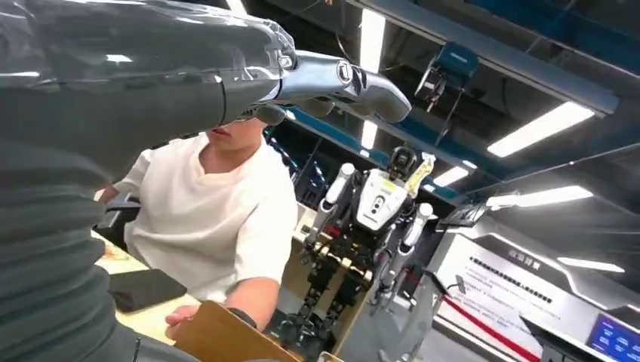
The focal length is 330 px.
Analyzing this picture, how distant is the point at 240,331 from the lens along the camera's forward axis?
0.912 feet

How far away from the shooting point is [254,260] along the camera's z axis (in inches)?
28.22

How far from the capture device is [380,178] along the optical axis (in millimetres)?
2080
